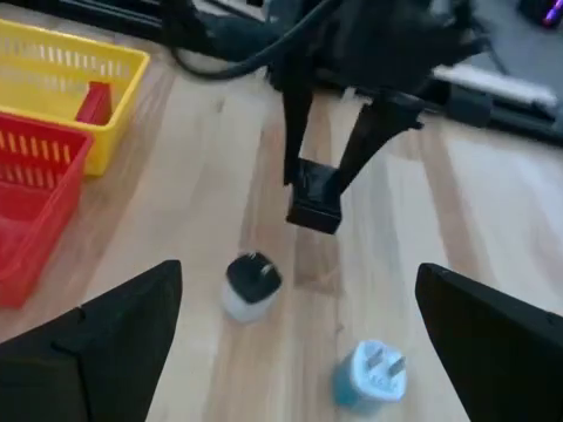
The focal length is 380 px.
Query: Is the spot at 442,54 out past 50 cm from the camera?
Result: no
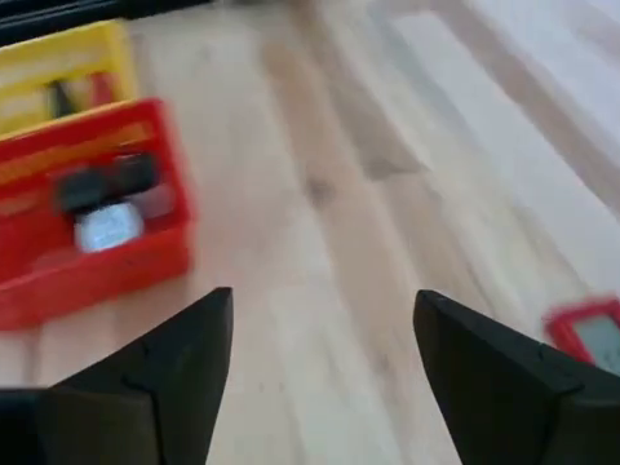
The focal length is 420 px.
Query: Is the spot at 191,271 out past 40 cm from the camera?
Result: no
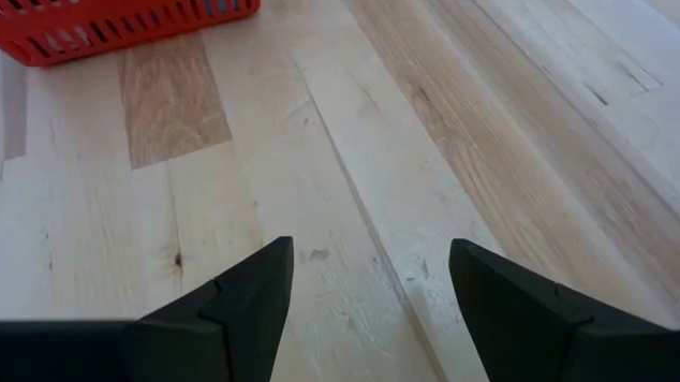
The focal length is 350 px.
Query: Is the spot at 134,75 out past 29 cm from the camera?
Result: no
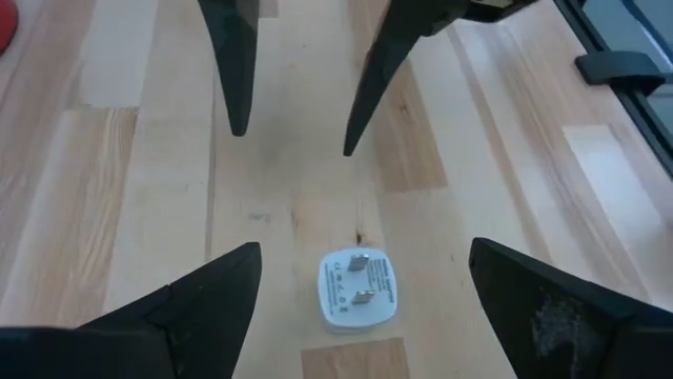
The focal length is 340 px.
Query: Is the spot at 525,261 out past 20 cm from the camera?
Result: no
